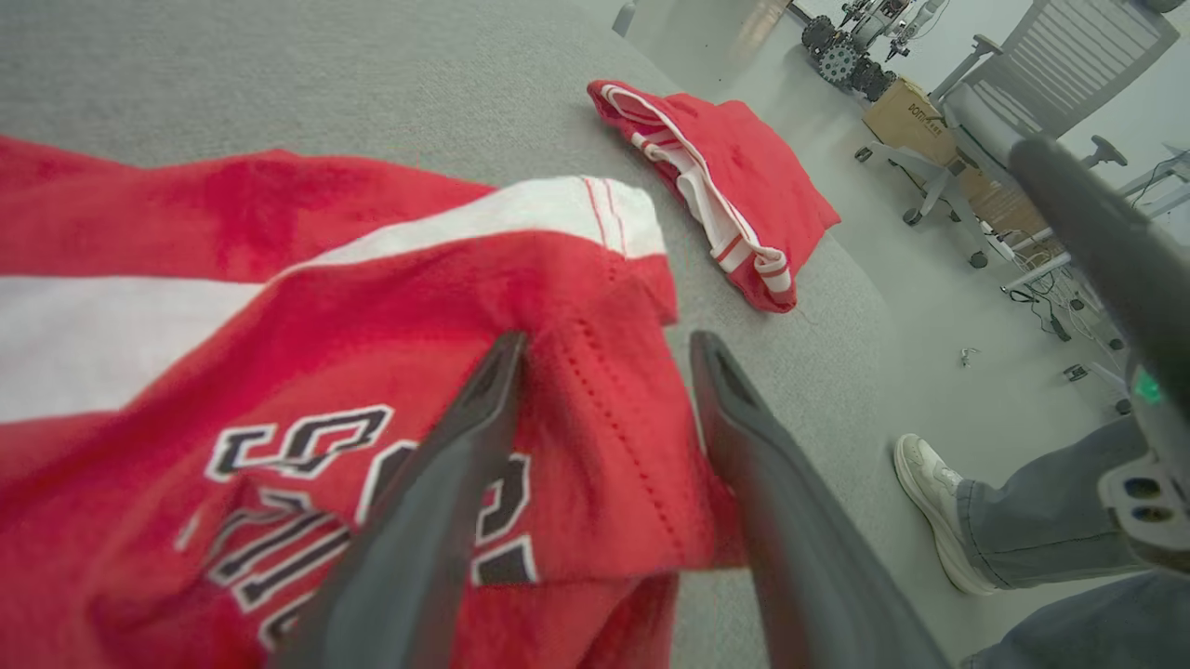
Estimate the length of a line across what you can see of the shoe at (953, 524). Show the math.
True span ≈ 28.7 cm
Opposite edges: (907, 434), (989, 594)
Apparent span = √((989 − 907)² + (594 − 434)²) = 180 px
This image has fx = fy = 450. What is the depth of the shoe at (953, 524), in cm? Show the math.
Depth = focal length × true span ÷ apparent span = 450 × 28.7 ÷ 180 = 71.8 cm
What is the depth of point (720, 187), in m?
0.27
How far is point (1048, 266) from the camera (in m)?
1.85
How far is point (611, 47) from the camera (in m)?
0.41
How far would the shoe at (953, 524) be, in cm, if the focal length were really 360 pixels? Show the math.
Depth = focal length × true span ÷ apparent span = 360 × 28.7 ÷ 180 = 57.4 cm
